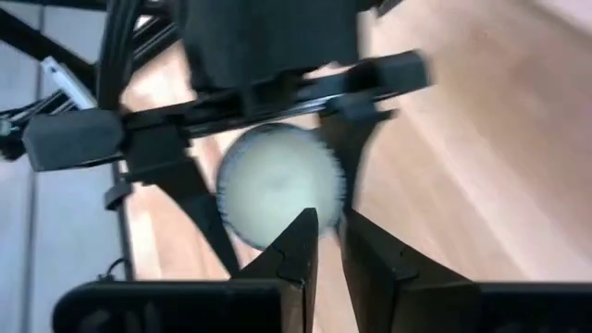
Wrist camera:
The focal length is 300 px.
Q: The point at x=420, y=233 is less than 6.3 inches from camera, true?
A: Nope.
Q: Find the depth of the point at x=426, y=124. Measure in inches. Digits only.
A: 12.9
Q: Is the point at x=328, y=293 set back farther from the camera than the point at x=342, y=49?
A: Yep.
Q: the point at x=266, y=99 further than 4 inches from cam
A: Yep.
